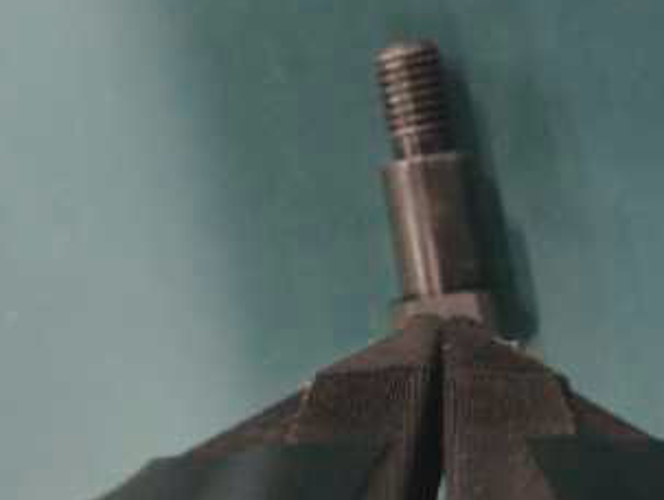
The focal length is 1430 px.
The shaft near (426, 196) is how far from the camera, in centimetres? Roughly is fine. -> 23 centimetres or so.
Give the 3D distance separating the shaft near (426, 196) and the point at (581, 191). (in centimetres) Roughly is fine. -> About 3 centimetres, straight-line.
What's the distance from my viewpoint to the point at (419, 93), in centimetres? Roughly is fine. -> Looks like 23 centimetres.
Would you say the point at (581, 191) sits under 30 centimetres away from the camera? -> yes
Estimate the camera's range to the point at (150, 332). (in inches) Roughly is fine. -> It's roughly 10 inches from the lens.
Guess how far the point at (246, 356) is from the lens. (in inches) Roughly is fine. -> It's 10 inches away.
